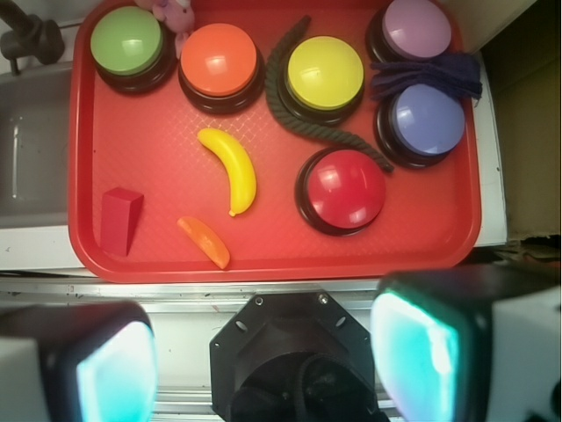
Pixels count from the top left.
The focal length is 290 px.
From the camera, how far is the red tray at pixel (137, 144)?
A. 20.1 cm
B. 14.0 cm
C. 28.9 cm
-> C. 28.9 cm
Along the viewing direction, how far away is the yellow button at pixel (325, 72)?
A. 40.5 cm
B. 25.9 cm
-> B. 25.9 cm
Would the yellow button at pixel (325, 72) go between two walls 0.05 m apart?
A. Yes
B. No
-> B. No
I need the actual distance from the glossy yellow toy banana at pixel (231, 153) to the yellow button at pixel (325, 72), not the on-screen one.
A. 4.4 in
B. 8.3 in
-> A. 4.4 in
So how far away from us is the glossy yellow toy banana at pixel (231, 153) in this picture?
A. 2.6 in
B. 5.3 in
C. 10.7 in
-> C. 10.7 in
